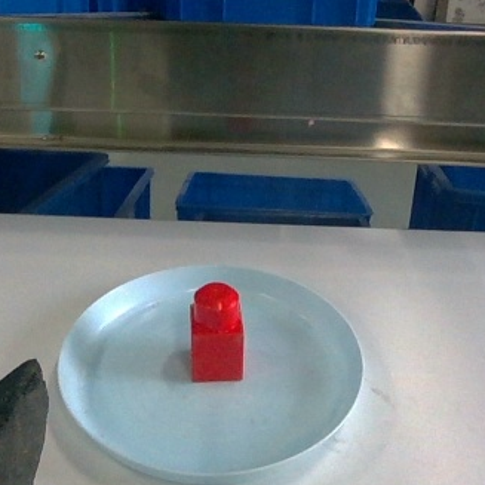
Distance and direction, both horizontal and vertical, from the gripper's aim to the pale blue plate located at (177, 429)? Use cm.
Answer: Left by 4.7cm and down by 18.5cm.
Is the red block located at (217, 307) less than 50cm away from the gripper tips or not?
Answer: Yes.
what is distance of the pale blue plate located at (177, 429) to the camera
Use cm.
Answer: 33.5cm.
